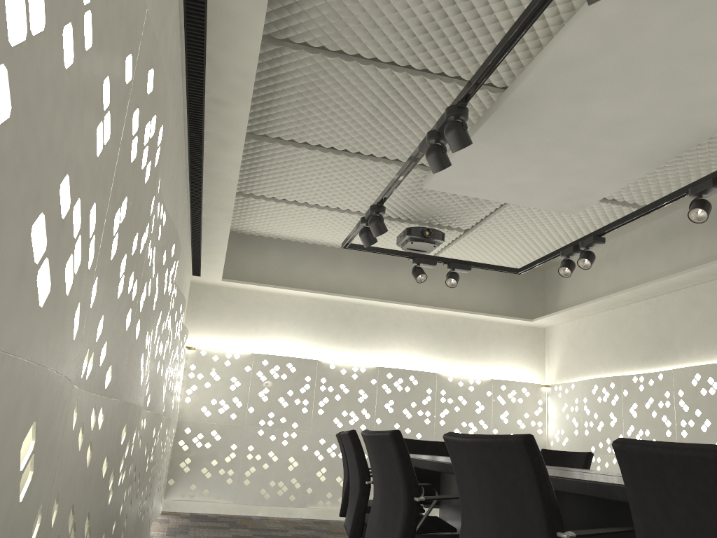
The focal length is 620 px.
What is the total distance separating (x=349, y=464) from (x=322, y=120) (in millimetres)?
1932

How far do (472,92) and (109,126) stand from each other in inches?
71.2

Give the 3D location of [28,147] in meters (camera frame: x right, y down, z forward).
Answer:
(-0.29, -0.11, 0.55)

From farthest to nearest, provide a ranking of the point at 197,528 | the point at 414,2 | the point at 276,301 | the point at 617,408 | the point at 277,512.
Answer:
the point at 276,301
the point at 277,512
the point at 617,408
the point at 197,528
the point at 414,2

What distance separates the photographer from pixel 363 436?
2374 mm

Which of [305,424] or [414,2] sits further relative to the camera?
[305,424]

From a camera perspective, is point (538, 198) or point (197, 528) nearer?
point (538, 198)

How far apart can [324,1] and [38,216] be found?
233cm

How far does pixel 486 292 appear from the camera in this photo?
6581 mm

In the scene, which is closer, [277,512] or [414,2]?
[414,2]

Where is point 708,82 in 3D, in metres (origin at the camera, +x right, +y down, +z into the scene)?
(1.36, -0.72, 2.41)

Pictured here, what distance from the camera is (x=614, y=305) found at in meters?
5.44

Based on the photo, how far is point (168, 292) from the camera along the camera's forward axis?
7.80 feet

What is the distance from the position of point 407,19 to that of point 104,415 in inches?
82.8

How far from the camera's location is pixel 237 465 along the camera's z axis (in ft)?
17.8

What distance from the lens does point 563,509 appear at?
215cm

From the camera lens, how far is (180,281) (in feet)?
13.8

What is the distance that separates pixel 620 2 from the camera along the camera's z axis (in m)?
2.03

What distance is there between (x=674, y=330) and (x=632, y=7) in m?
3.42

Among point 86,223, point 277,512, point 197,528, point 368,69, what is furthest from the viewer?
point 277,512

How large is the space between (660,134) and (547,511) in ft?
6.72

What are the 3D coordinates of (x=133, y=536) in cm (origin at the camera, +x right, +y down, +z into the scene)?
(-95, 112, 261)

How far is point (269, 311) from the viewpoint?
596cm
